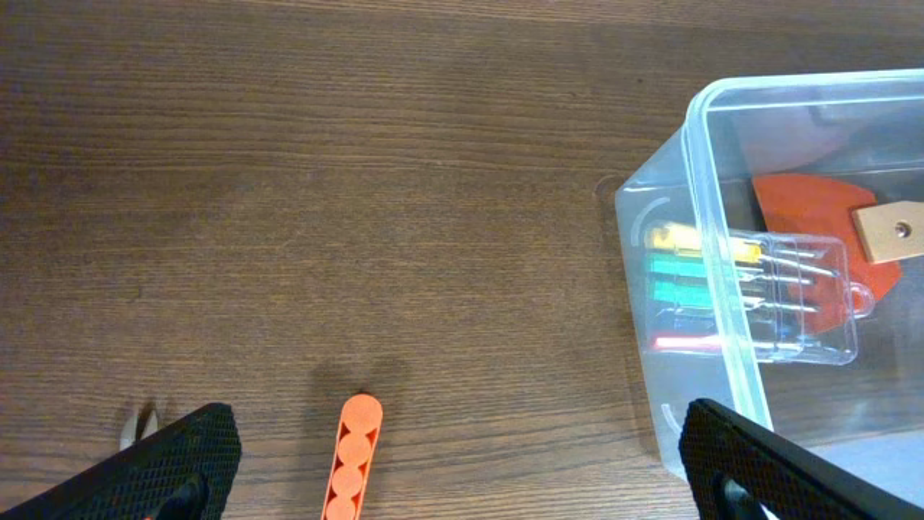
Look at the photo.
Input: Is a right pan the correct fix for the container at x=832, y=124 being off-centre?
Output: yes
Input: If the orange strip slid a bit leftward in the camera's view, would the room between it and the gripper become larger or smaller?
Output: larger
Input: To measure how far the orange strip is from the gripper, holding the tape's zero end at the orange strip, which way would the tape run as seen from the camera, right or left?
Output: right
